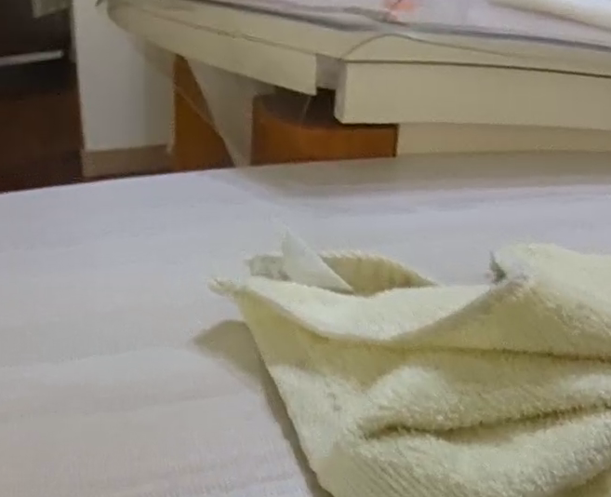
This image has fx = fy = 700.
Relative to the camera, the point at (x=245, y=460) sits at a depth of 21.5 cm.
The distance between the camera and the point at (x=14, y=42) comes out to 302.2 cm.
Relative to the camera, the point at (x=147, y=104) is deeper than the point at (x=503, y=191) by 149.8 cm.
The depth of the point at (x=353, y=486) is 19.3 cm.
